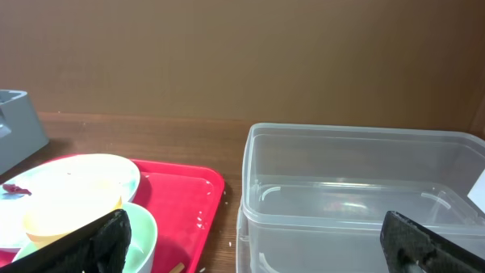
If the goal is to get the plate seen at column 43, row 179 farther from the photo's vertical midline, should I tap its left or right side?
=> right
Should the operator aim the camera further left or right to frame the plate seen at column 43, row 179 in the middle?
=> left
